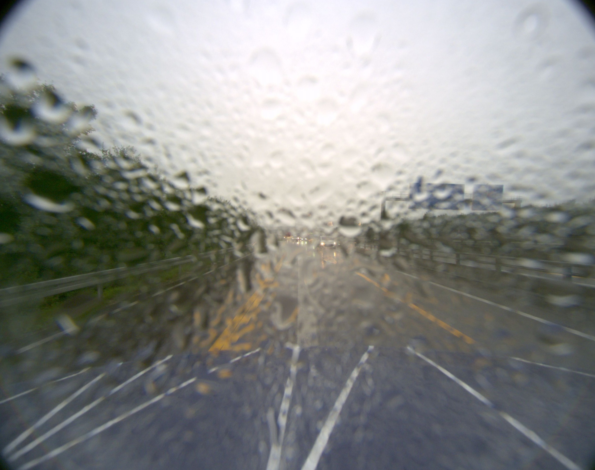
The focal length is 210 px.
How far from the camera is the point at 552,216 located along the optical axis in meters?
33.0

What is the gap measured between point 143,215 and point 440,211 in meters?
39.5

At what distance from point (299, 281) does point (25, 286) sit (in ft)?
28.3

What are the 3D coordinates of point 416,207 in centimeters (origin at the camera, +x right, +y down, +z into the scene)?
(1939, -449, 3490)

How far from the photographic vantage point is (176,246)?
15.9m

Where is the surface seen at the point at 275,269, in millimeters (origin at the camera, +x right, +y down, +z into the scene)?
(-1119, 1790, 11046)

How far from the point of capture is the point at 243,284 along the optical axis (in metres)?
7.70

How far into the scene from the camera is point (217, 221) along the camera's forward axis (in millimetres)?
25175

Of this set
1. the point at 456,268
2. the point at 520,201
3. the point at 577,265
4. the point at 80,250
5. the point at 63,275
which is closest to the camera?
the point at 456,268

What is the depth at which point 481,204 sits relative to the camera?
35.1m

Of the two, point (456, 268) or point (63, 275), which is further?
point (63, 275)

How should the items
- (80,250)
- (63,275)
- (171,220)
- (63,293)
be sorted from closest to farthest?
(63,293)
(63,275)
(80,250)
(171,220)

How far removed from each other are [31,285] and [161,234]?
7.38 m

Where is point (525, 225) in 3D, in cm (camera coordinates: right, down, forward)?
(3854, -151, 3597)

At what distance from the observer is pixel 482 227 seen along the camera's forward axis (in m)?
45.6

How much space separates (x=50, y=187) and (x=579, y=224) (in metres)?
51.0

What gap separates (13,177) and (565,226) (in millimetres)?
51813

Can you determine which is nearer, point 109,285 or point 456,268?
point 109,285

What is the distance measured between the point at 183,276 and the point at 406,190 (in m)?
35.3

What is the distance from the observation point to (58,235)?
7.72 meters

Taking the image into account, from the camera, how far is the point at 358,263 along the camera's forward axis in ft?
43.4

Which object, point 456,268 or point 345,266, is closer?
point 456,268

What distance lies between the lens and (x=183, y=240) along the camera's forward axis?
58.0 feet
